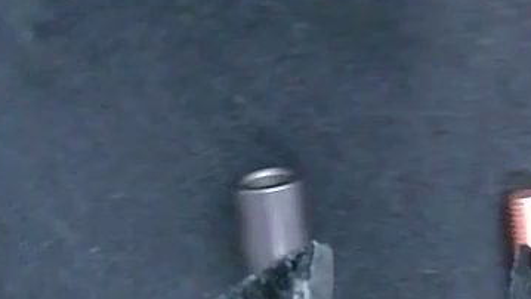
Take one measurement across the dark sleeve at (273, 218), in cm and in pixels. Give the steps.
True size: about 1.8 cm
Endpoints: (239, 223), (304, 214)
Size in the image = sqrt((304 - 239)^2 + (223 - 214)^2) = 66 px
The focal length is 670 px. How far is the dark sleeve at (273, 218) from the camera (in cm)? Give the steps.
Distance = focal length * true size / size in the image = 670 * 1.8 / 66 = 18.3 cm
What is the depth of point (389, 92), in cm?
17.3
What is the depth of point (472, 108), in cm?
17.1
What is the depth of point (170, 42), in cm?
17.6
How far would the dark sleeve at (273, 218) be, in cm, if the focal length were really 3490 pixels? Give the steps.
Distance = focal length * true size / size in the image = 3490 * 1.8 / 66 = 95.2 cm
